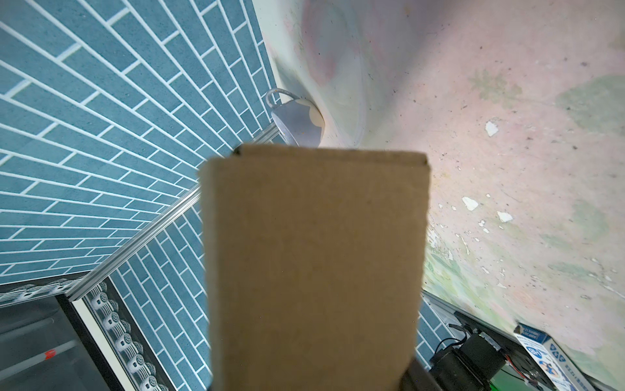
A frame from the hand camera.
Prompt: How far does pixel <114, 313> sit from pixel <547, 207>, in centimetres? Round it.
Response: 117 centimetres

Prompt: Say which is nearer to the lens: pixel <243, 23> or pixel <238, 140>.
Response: Pixel <243, 23>

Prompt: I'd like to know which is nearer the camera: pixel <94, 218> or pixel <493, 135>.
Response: Pixel <493, 135>

